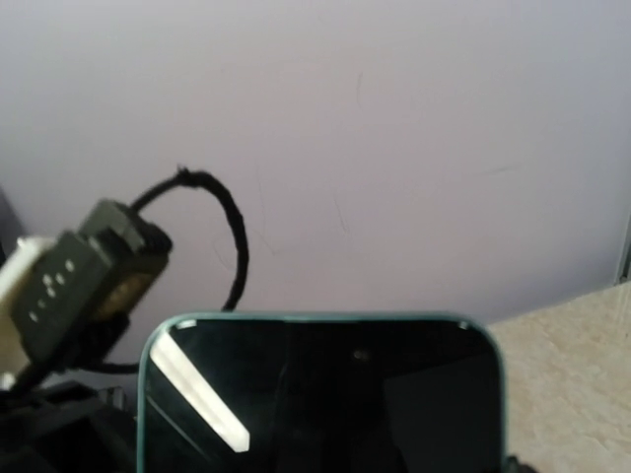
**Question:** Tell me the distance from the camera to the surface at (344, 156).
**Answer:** The surface at (344, 156) lies at roughly 514 mm from the camera.

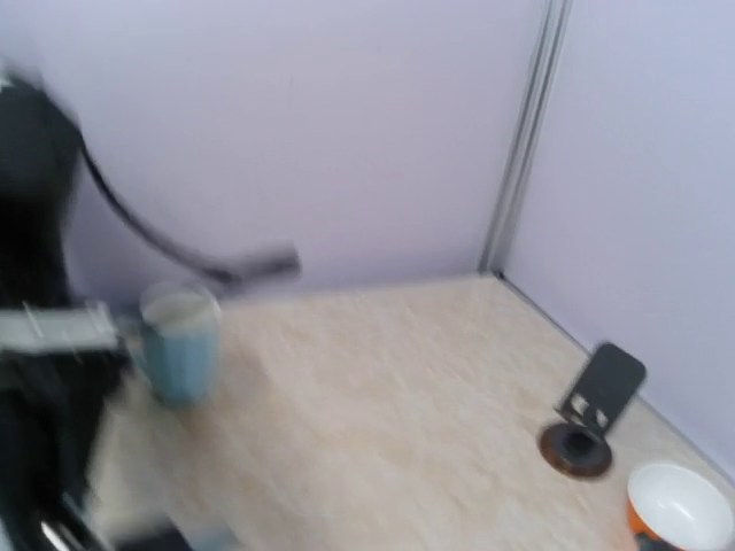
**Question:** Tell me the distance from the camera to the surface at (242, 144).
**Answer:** The surface at (242, 144) lies at roughly 763 mm from the camera.

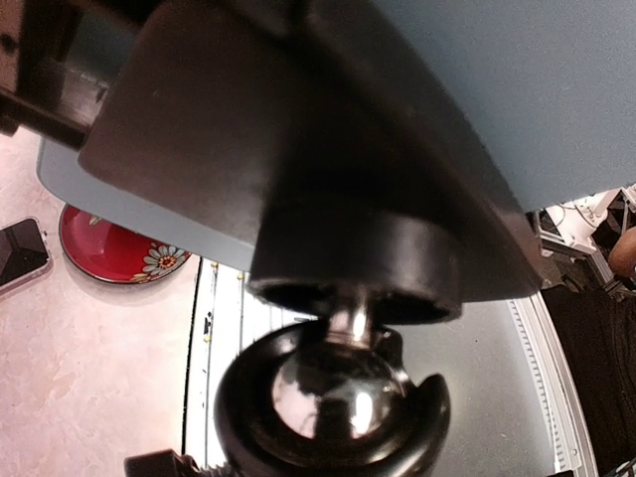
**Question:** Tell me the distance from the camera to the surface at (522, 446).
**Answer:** The surface at (522, 446) lies at roughly 352 mm from the camera.

